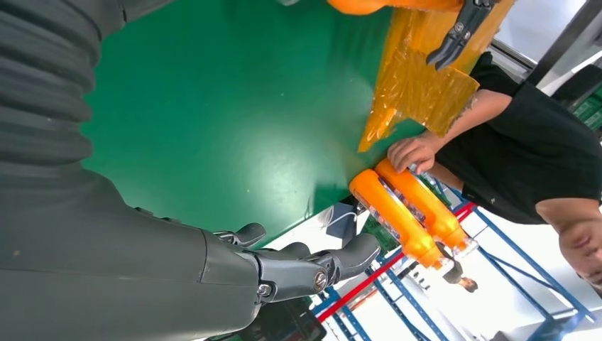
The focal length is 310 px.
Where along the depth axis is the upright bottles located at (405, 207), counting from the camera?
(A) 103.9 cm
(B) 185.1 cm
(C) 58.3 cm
(C) 58.3 cm
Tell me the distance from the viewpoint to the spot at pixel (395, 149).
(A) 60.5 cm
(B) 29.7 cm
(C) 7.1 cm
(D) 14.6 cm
(A) 60.5 cm
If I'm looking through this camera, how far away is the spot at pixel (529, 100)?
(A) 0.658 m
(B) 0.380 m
(A) 0.658 m
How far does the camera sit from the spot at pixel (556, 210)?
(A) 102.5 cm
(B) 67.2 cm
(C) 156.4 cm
(B) 67.2 cm
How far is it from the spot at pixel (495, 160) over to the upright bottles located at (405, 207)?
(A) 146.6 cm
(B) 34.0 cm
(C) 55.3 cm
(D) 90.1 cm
(B) 34.0 cm
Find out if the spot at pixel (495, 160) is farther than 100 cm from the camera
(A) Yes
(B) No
(B) No
